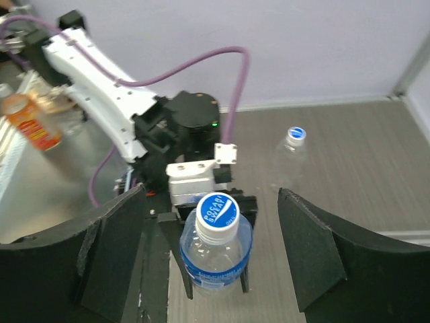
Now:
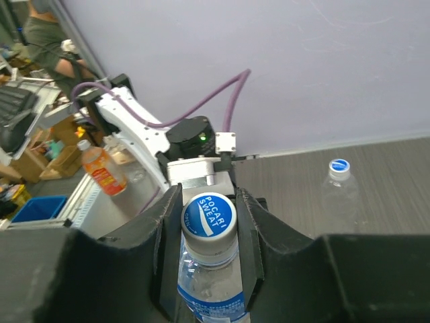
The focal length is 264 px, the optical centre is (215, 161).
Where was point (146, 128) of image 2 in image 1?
[116, 85]
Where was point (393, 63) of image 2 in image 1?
[335, 35]
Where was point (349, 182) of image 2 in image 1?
[302, 148]
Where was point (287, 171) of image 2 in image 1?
[235, 128]
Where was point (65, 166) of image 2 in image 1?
out of view
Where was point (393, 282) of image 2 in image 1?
on the gripper
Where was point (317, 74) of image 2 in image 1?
[271, 35]
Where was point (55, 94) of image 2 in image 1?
out of view
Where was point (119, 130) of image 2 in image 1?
[71, 83]
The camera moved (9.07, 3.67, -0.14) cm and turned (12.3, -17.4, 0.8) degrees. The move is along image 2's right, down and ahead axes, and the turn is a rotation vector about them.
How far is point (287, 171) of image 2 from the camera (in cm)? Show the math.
Same point in image 1: (235, 128)
Lens distortion: small
Without the rotation = (235, 128) rotated by (-12.3, 17.4, -0.8) degrees = (320, 184)
Disparity in x = 320 − 287 = 33 px
Pixels from centre = 320 − 215 = 105 px
Depth = (focal length × move right − pixels from centre × move ahead) ÷ disparity = (264 × 9.07 − 105 × (-0.14)) ÷ 33 = (2394.48 − (-14.7)) ÷ 33 = 2409.18 ÷ 33 = 73.0 cm
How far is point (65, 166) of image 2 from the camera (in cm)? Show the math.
Same point in image 1: out of view, so can't triangulate
Estimated depth ≈ 258.7 cm
